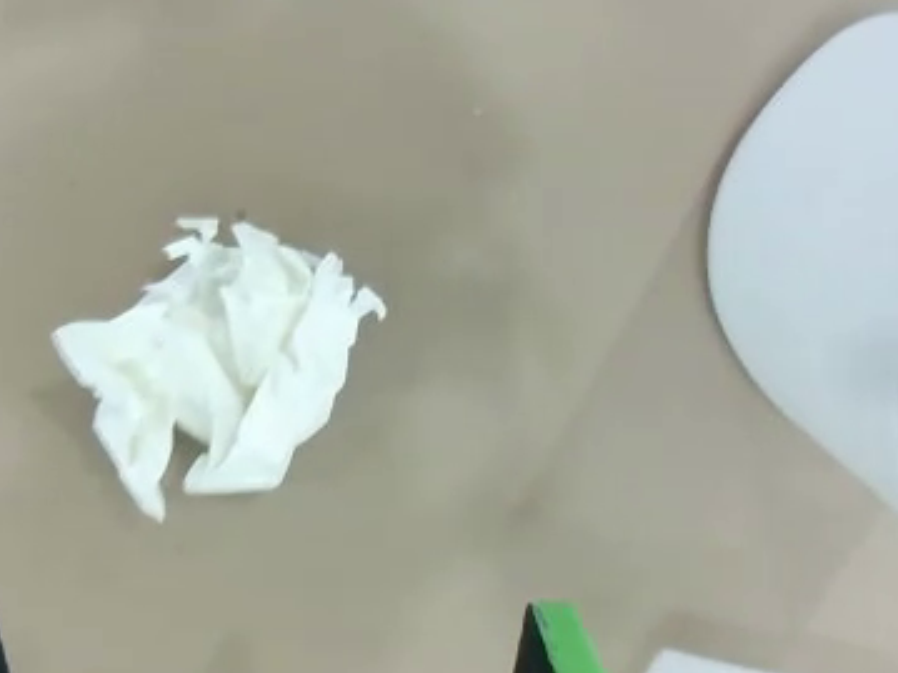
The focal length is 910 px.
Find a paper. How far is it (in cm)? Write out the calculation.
Position in the image: (228, 356)
Opposite edges: (111, 457), (337, 255)
Size in the image = sqrt((337 - 111)^2 + (457 - 255)^2) = 303 px
Physical size: about 7.6 cm
Depth = focal length * physical size / size in the image = 910 * 7.6 / 303 = 22.8 cm
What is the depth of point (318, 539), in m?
0.263
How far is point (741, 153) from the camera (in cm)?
22.0
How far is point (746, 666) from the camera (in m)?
0.317
